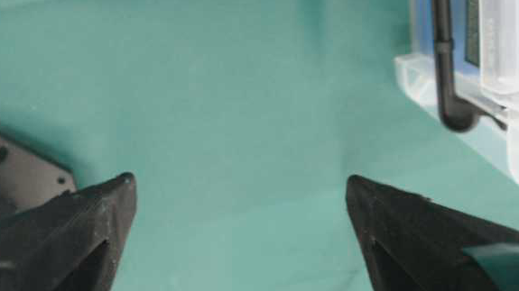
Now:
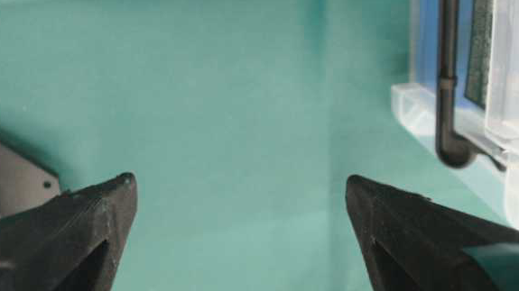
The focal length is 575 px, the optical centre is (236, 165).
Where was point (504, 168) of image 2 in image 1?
[505, 127]
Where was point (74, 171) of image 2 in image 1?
[87, 166]
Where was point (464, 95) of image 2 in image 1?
[464, 59]
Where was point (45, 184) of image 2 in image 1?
[60, 180]
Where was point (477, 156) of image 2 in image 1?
[481, 118]
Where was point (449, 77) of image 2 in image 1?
[446, 40]
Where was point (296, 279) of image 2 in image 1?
[315, 260]
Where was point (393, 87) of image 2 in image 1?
[396, 59]
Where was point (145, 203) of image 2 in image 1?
[159, 193]
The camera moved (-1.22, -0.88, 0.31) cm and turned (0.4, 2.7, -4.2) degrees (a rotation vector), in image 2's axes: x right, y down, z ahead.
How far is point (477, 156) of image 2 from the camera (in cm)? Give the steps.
In image 1: (481, 118)
Lens distortion: small
Without the rotation = (481, 118) rotated by (-0.4, -2.7, 4.2) degrees = (452, 140)
Parallax in x = 452 - 477 = -25 px
Pixels from centre = 452 - 236 = 216 px
Depth = (focal length × move right - pixels from centre × move ahead) / parallax = (575 × (-1.22) - 216 × 0.31) / (-25) = (-701.5 - 66.96) / (-25) = -768.46 / (-25) = 30.7 cm
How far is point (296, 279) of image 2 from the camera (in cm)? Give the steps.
In image 1: (315, 260)
Lens distortion: small
Without the rotation = (315, 260) rotated by (-0.4, -2.7, 4.2) degrees = (280, 268)
Parallax in x = 280 - 296 = -16 px
Pixels from centre = 280 - 236 = 44 px
Depth = (focal length × move right - pixels from centre × move ahead) / parallax = (575 × (-1.22) - 44 × 0.31) / (-16) = (-701.5 - 13.64) / (-16) = -715.14 / (-16) = 44.7 cm
